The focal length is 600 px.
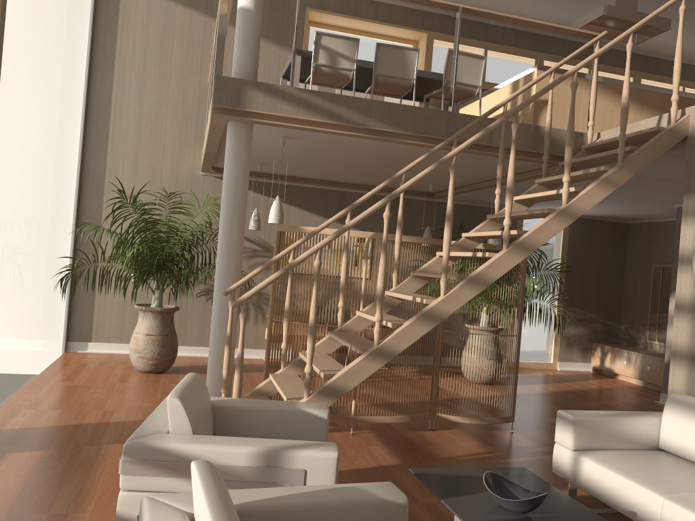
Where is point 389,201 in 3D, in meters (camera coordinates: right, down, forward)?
(0.26, -0.37, 3.76)

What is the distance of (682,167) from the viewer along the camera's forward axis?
16.5 feet

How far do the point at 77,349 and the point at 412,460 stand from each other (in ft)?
16.4

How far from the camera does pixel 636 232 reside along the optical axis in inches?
369

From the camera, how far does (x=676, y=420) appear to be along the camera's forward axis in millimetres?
3625

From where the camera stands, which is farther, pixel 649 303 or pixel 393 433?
pixel 649 303

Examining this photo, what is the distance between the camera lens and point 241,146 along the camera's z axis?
4682 mm

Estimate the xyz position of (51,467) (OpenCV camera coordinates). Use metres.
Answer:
(-1.79, 1.25, 3.64)

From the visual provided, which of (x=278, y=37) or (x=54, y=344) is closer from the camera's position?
(x=54, y=344)

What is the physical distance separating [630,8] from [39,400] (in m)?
7.35

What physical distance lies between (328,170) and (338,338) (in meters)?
3.45

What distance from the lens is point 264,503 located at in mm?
1954

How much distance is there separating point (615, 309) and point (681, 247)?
562cm

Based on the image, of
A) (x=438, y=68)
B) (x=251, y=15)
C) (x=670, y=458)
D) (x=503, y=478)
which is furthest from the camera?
(x=438, y=68)

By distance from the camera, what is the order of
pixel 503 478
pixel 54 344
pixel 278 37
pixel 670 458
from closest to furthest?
pixel 503 478 → pixel 670 458 → pixel 54 344 → pixel 278 37

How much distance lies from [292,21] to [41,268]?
15.1 feet

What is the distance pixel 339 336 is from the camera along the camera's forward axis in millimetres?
4356

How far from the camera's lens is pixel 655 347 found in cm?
882

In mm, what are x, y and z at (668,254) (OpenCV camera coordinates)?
(4654, -84, 8735)

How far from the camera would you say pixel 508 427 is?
18.0 feet

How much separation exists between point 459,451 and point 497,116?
13.5 ft

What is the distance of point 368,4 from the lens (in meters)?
8.41

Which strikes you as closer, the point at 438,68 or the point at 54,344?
the point at 54,344
